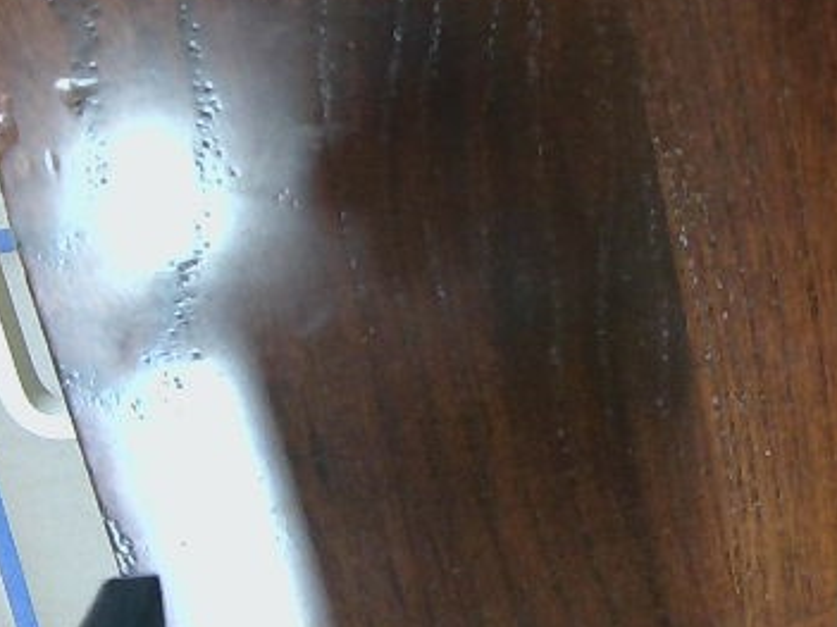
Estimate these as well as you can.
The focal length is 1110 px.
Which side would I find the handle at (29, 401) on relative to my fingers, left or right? left
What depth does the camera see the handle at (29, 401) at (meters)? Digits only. 0.309
